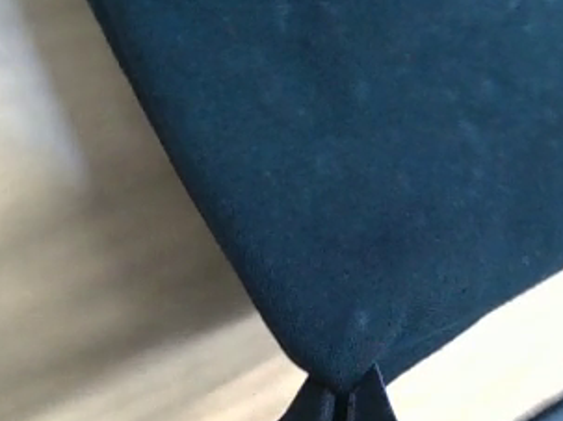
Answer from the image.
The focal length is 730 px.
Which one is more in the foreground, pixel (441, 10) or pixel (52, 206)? pixel (52, 206)
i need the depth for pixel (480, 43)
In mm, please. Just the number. 176
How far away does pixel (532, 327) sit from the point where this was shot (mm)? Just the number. 232
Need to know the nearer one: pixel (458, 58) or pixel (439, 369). pixel (458, 58)
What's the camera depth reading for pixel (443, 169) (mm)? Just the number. 178
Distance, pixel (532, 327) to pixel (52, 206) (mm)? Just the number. 158
